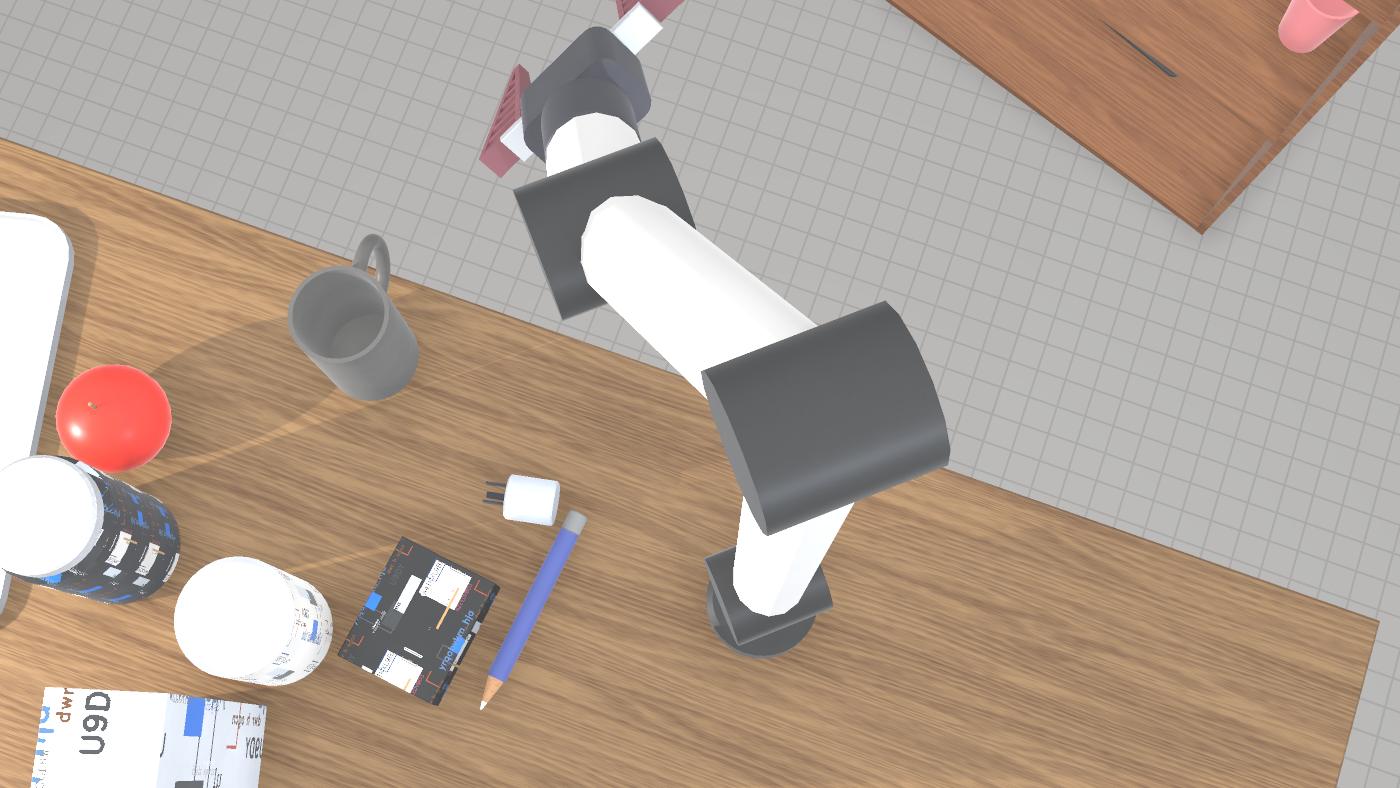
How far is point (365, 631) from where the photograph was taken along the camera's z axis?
1042mm

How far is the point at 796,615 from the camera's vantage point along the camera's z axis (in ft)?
3.06

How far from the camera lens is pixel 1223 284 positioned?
1968mm

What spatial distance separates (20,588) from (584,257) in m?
0.66

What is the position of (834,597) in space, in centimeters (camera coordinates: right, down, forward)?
(9.2, 13.9, 107.5)

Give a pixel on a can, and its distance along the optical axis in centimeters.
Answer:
(252, 622), 96.3 centimeters

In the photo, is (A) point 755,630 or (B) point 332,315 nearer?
(A) point 755,630

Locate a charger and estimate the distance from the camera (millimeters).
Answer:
(527, 499), 1059 millimeters

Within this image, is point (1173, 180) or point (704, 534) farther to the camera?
point (1173, 180)

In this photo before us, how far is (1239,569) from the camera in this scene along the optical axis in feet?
6.19

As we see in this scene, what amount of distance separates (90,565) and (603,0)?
1291 mm

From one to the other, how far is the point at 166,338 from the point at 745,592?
1.636 feet

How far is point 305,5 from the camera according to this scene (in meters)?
2.06

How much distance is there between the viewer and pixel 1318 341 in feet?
6.40

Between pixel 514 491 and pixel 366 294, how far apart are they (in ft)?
0.55

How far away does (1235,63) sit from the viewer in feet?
5.65

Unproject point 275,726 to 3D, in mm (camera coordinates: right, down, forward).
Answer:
(-284, 223, 1057)

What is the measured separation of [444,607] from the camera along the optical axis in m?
1.04

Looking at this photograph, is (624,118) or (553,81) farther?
(553,81)
